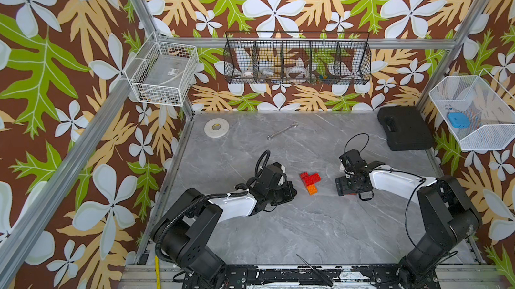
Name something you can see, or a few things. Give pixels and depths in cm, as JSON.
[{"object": "white tape roll", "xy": [215, 127], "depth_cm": 115.7}, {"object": "black wire basket", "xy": [283, 57], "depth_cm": 98.5}, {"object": "black plastic case", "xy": [406, 128], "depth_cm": 109.6}, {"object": "blue object in basket", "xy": [458, 120], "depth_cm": 83.5}, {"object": "metal combination wrench", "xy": [293, 124], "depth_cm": 119.4}]
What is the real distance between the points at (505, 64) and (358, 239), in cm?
73.9
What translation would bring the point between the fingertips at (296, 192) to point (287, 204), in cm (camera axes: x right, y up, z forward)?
-3.3, -4.9, 0.9
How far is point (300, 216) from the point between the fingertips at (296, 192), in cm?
9.2
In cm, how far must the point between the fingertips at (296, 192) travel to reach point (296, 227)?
12.6
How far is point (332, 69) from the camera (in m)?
1.018
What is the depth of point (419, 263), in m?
0.613
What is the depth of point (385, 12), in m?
0.870
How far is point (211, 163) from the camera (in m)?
1.036
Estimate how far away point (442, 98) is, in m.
1.054
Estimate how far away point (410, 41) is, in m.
0.956
